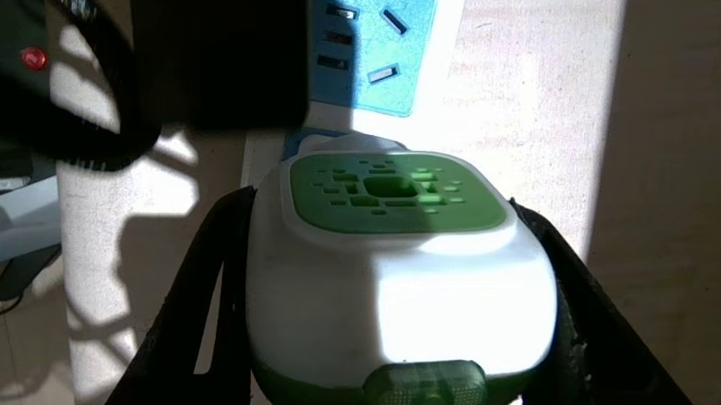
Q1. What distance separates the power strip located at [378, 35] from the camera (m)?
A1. 0.189 m.

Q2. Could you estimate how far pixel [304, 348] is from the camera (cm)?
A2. 7.8 cm.

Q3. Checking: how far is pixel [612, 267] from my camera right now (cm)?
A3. 22.6 cm.

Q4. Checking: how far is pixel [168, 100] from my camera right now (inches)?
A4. 7.0 in.

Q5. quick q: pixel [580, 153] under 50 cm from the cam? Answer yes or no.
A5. Yes.

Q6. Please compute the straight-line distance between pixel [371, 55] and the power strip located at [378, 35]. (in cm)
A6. 0.7 cm.

